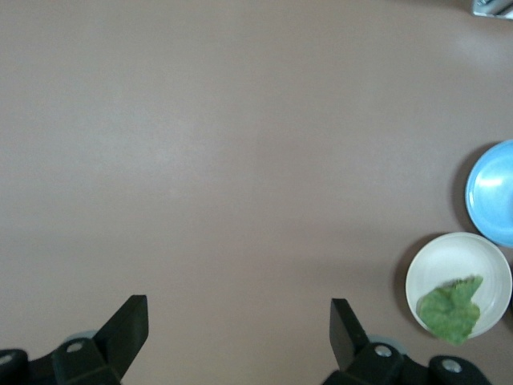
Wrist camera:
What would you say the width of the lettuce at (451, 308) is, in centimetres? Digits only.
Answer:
11
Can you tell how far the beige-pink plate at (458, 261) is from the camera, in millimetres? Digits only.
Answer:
589
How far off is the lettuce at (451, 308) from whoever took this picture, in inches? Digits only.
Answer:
23
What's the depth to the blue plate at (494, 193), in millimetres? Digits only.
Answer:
579
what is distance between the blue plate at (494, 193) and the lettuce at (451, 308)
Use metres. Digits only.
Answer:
0.23
